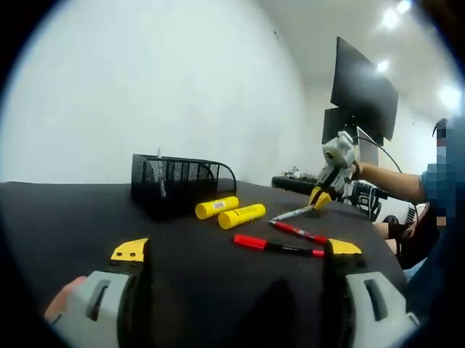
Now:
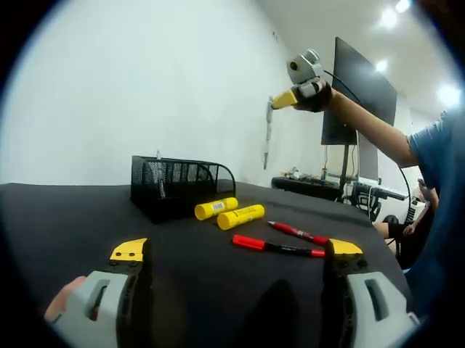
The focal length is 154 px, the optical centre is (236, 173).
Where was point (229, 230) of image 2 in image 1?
[230, 229]
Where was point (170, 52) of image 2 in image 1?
[171, 51]
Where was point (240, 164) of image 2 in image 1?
[240, 164]
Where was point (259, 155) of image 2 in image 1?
[260, 154]
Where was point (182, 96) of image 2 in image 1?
[183, 94]
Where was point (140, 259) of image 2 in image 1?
[141, 259]
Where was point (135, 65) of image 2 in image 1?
[136, 64]
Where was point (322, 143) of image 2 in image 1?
[323, 142]
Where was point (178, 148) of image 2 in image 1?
[179, 146]
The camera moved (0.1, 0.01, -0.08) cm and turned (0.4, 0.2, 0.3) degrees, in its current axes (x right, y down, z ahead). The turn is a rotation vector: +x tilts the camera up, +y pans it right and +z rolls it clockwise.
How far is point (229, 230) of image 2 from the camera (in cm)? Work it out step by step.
Match in image 1: (230, 229)
Lens distortion: small
Without the rotation = (230, 229) rotated by (-0.4, -0.2, -0.3) degrees = (230, 230)
Shift in x = 230 − 229 = 1 px, too small to triangulate
Depth ≈ 24.5 cm
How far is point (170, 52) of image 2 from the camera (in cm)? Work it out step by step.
Match in image 1: (171, 51)
Lens distortion: too large to triangulate
Depth ≈ 41.3 cm
